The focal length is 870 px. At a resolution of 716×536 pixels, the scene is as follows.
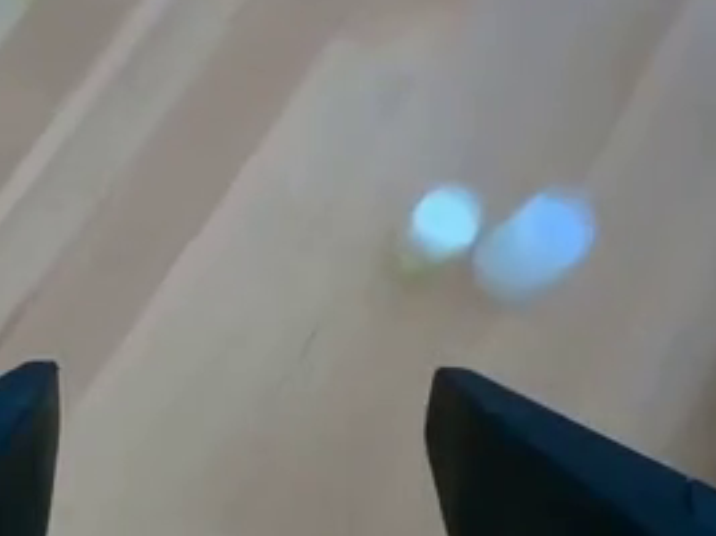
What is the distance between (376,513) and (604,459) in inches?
13.25

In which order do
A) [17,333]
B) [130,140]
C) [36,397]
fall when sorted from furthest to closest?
[130,140] > [17,333] > [36,397]

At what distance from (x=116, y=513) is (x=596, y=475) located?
347 mm

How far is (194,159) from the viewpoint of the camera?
1.405ft

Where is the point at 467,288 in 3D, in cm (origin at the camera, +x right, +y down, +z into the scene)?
(5.0, 1.0, 43.6)

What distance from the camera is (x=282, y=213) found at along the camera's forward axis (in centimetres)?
42.9

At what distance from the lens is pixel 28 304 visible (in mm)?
400

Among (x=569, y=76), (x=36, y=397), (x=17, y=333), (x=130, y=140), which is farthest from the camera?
(x=569, y=76)

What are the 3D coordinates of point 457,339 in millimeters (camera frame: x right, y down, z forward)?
(44, 34, 430)

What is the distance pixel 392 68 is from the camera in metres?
0.454

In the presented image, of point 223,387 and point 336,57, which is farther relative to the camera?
point 336,57

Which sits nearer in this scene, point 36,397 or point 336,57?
point 36,397

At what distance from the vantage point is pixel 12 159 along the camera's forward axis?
41.3cm

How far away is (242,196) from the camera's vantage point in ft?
1.405

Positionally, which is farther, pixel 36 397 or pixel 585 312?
pixel 585 312

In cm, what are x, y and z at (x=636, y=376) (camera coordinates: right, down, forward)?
(12.5, 5.0, 44.0)

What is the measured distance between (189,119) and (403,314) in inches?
5.65

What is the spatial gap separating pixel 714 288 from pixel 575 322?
2.71 inches

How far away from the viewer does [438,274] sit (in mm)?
435

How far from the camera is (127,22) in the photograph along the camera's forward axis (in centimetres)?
43.8

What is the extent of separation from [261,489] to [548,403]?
5.48 inches

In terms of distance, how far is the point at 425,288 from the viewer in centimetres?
43.3

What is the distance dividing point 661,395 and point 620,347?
0.028 metres
